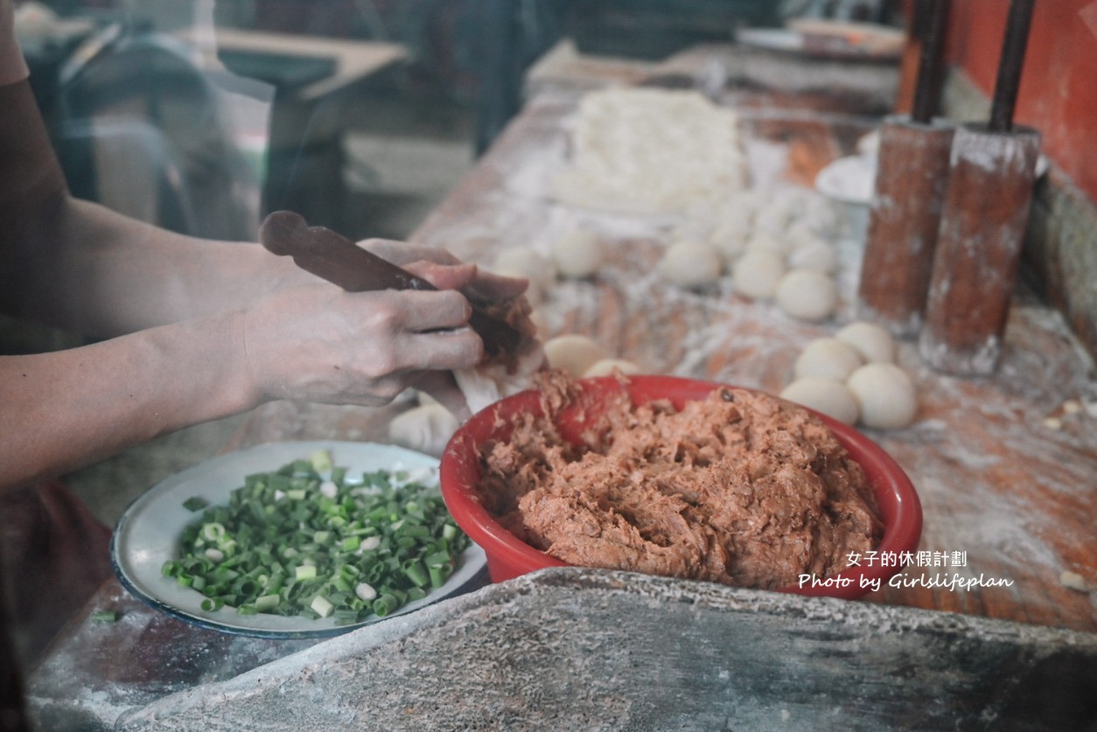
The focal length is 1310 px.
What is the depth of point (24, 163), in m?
0.853
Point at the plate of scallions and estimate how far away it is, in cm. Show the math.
Location: (295, 540)
Edge pixels: (111, 550), (463, 533)
Span in the image = sqrt((463 - 111)^2 + (550 - 533)^2) = 352 px
Real span: about 22.5 cm
Distance from the camera = focal length * real span / span in the image = 1310 * 22.5 / 352 = 83.7 cm
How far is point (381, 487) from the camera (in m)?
0.904
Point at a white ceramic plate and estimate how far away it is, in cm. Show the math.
Location: (216, 486)
Edge pixels: (111, 552), (476, 546)
Span in the image = sqrt((476 - 111)^2 + (552 - 546)^2) = 365 px
Real span: about 23.3 cm
Distance from the camera = focal length * real span / span in the image = 1310 * 23.3 / 365 = 83.6 cm
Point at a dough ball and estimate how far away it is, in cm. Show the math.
Location: (824, 397)
Edge pixels: (787, 386), (859, 409)
Span in the image = sqrt((859 - 787)^2 + (409 - 386)^2) = 76 px
Real span: about 6.0 cm
Distance from the camera = focal length * real span / span in the image = 1310 * 6.0 / 76 = 103.4 cm
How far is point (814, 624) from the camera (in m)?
0.665
